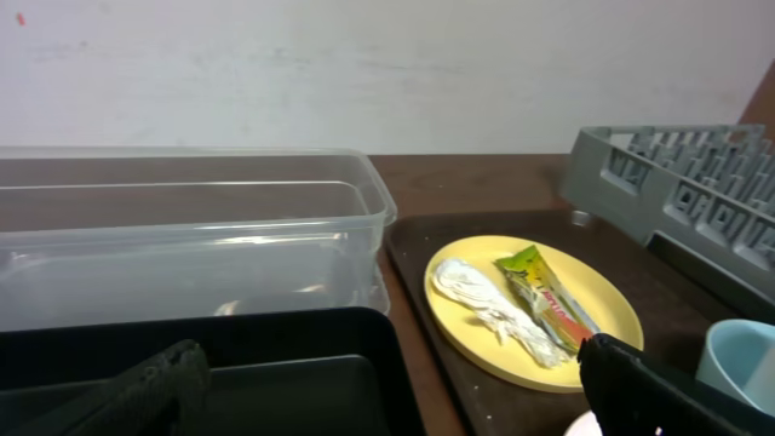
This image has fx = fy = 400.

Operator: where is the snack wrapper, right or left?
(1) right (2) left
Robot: (1) right
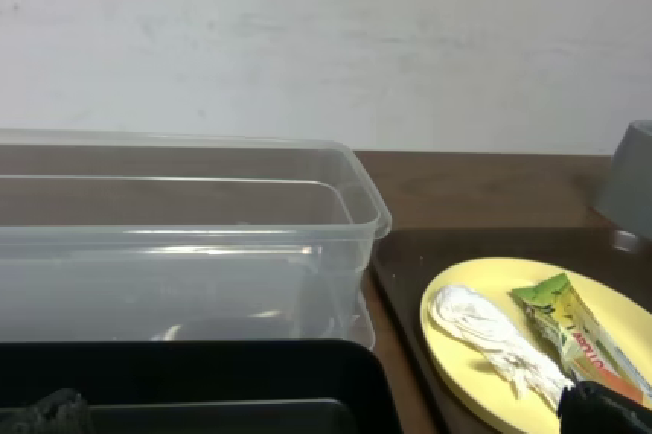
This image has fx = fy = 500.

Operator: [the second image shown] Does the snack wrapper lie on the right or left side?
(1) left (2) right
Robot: (2) right
